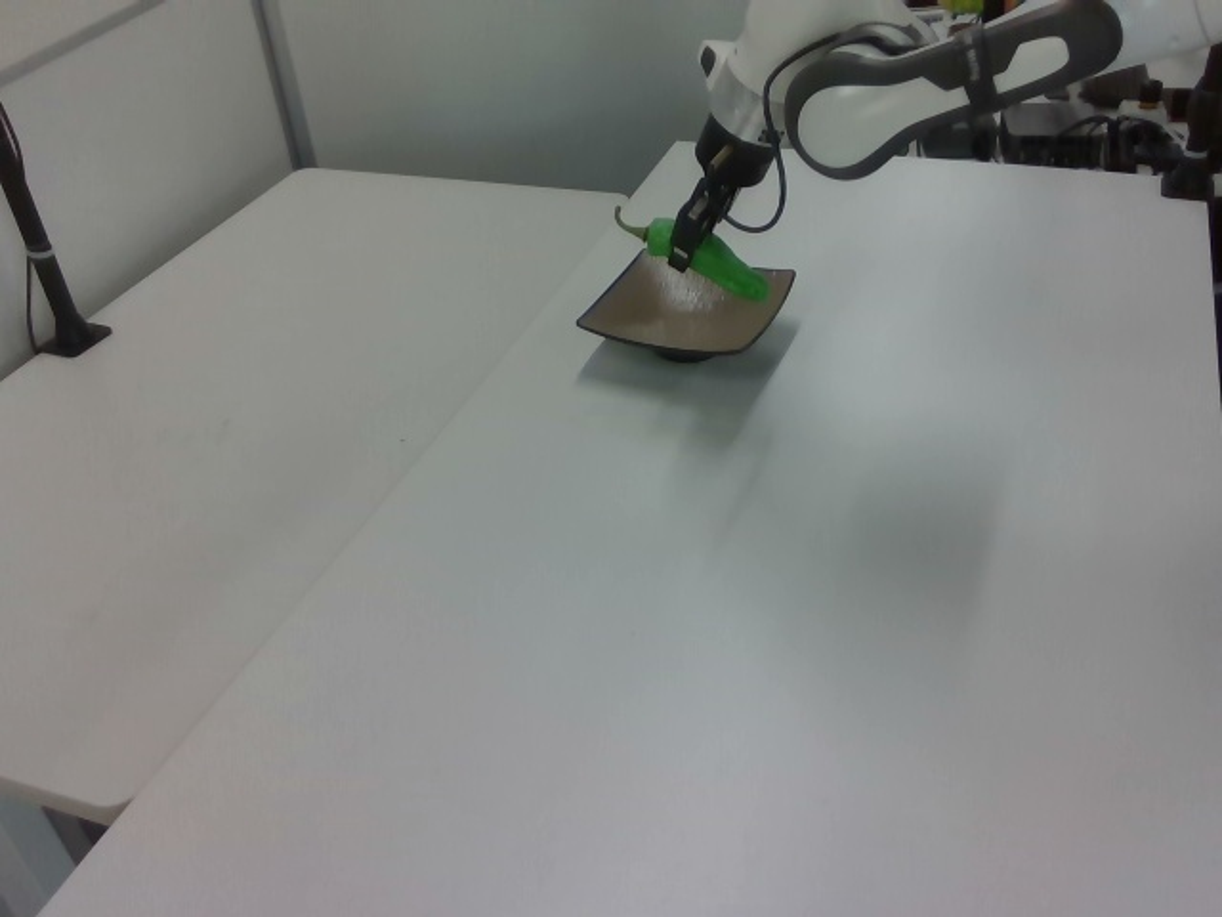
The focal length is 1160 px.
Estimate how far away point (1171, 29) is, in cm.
84.8
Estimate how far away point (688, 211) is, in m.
1.131
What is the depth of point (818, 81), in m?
0.937
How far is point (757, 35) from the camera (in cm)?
101.6
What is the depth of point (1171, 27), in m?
0.847
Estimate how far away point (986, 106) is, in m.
0.896
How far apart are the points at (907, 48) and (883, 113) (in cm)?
9.3
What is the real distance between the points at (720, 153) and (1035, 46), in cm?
32.5
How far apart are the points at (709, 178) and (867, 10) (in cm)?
21.9
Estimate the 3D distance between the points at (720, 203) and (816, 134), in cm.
22.2
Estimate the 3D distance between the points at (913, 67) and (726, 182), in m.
0.259
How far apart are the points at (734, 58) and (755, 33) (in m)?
0.040
